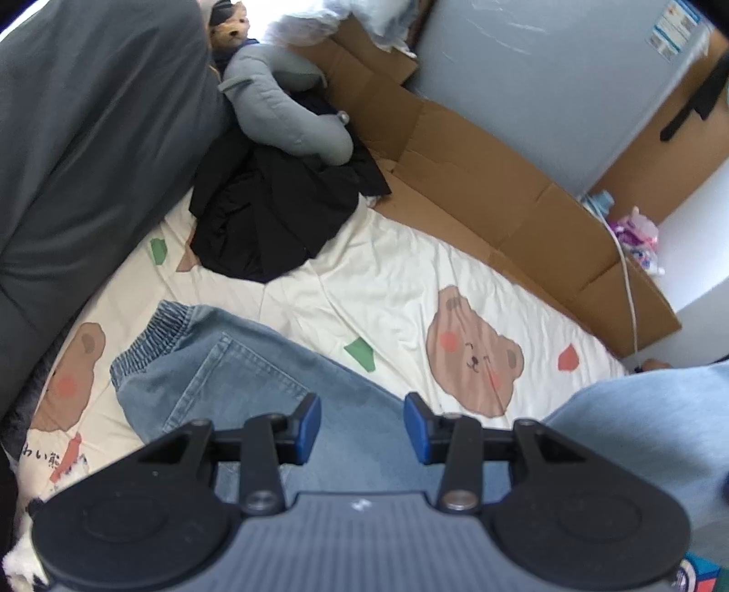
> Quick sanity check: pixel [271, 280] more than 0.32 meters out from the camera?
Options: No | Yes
Yes
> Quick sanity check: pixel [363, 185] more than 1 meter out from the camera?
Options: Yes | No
No
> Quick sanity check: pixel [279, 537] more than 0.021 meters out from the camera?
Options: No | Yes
Yes
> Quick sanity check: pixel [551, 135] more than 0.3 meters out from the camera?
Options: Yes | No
Yes
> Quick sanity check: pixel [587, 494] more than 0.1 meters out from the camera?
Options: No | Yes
No
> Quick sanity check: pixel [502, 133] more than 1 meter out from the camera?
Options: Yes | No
No
